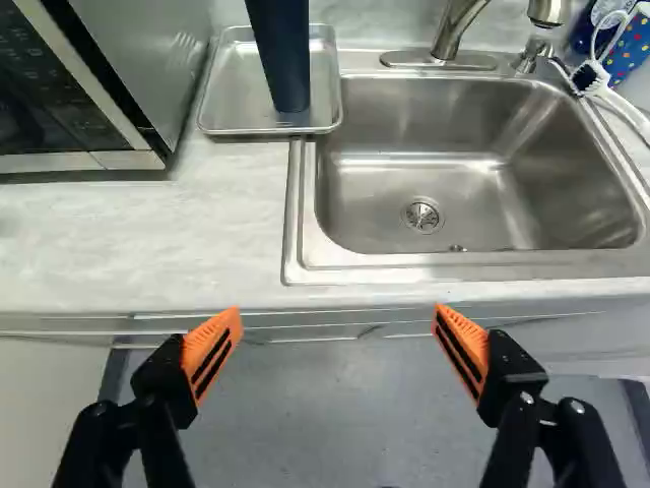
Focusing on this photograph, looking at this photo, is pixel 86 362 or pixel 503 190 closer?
pixel 503 190

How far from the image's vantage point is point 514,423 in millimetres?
93

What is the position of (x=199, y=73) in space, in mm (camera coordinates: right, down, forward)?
(-264, -352, 468)

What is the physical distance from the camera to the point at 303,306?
0.316m

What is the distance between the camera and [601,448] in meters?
0.081

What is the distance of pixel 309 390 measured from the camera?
40.37 inches

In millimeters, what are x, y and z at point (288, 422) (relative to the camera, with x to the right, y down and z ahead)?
(-184, 680, 977)

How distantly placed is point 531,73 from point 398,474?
1.321 m

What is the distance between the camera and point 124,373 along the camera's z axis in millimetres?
984

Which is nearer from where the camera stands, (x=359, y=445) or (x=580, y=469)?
(x=580, y=469)

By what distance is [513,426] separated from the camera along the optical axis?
3.61 inches

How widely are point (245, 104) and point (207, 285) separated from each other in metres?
0.344

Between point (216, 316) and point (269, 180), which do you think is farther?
point (269, 180)

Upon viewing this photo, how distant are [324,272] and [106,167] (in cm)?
34.5

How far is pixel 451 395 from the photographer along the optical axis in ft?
3.403

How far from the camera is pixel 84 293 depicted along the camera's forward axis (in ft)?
1.013

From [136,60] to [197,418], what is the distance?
116.5cm

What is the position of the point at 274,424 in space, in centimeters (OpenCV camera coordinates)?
(-24.0, 68.5, 97.2)

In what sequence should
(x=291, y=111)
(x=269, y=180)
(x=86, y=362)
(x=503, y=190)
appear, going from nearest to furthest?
(x=269, y=180), (x=291, y=111), (x=503, y=190), (x=86, y=362)

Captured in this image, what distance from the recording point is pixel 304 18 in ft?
1.035

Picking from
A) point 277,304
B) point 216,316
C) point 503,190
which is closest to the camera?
point 216,316

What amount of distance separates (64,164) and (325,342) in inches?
39.24

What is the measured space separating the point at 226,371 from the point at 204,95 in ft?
3.346
